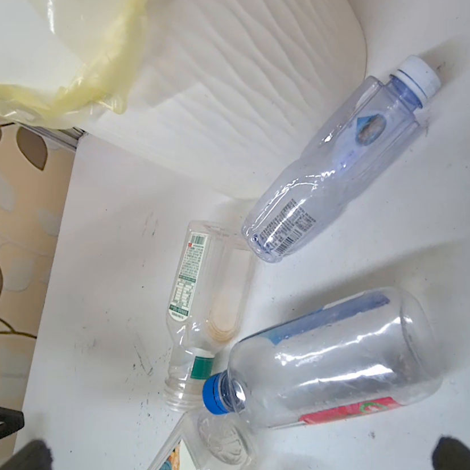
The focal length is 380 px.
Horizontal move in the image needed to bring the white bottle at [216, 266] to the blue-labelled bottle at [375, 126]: right.
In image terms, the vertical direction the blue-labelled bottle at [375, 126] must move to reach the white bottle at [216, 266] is down.
